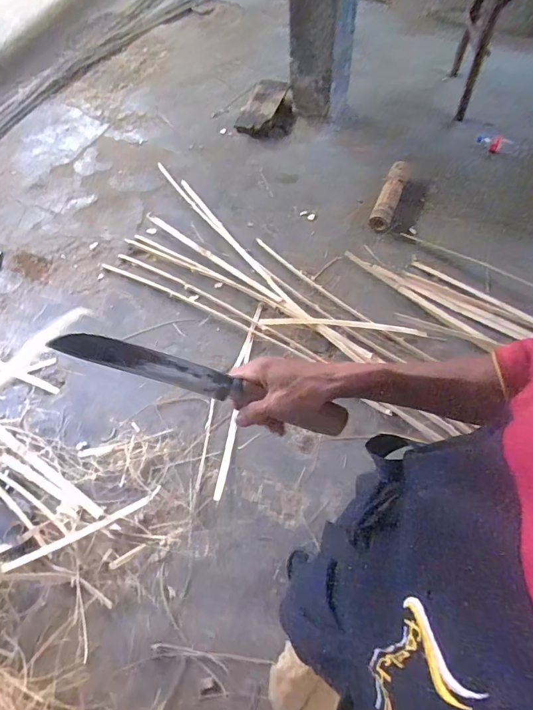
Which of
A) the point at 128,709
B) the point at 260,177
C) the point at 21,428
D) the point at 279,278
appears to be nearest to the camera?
the point at 128,709

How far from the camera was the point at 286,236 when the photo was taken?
1.711 metres

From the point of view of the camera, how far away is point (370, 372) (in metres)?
0.419

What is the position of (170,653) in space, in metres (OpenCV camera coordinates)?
(-0.239, 0.741, 1.102)

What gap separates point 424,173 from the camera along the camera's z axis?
5.726ft

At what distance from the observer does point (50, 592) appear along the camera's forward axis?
1167mm

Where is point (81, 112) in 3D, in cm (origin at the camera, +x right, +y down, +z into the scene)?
(-90.9, -119.0, 207.1)

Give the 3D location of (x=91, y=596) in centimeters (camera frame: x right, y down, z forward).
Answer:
(-45.6, 62.7, 114.4)

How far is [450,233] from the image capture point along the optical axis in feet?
5.652

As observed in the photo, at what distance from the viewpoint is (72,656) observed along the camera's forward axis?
1072mm

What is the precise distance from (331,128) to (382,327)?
1137 millimetres

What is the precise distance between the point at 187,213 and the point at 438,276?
99.4 cm

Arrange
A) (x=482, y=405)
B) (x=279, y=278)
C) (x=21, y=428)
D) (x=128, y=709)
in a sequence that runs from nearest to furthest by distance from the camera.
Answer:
1. (x=482, y=405)
2. (x=128, y=709)
3. (x=21, y=428)
4. (x=279, y=278)

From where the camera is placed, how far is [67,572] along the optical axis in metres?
1.165

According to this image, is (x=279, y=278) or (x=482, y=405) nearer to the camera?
(x=482, y=405)

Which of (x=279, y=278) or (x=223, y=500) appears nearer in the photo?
(x=223, y=500)

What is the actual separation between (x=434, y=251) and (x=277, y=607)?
4.413 feet

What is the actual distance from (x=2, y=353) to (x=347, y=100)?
5.893 feet

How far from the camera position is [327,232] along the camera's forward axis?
1.718 m

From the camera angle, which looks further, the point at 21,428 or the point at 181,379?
the point at 21,428

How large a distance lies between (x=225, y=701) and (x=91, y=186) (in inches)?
72.77

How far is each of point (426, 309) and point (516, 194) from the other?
2.143ft

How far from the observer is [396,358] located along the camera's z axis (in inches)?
56.22
